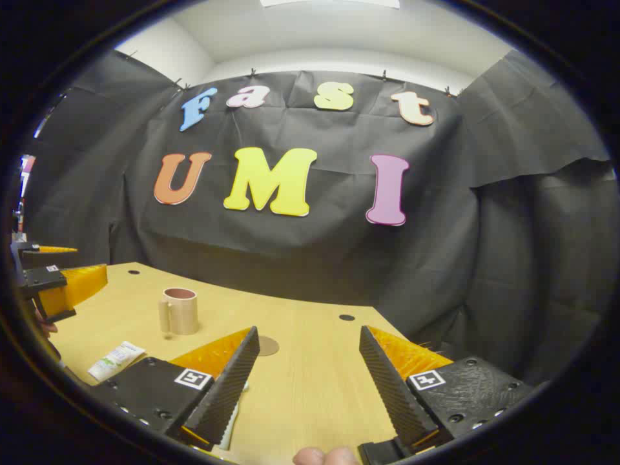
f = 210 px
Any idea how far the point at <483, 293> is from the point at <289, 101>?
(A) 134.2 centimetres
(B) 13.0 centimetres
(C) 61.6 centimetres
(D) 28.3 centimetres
(A) 134.2 centimetres
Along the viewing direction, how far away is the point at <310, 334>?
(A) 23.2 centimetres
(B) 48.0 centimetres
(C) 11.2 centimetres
(B) 48.0 centimetres
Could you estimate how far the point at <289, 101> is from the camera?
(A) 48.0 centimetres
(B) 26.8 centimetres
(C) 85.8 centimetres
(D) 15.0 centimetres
(C) 85.8 centimetres
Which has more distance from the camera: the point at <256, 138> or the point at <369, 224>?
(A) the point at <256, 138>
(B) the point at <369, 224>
(A) the point at <256, 138>
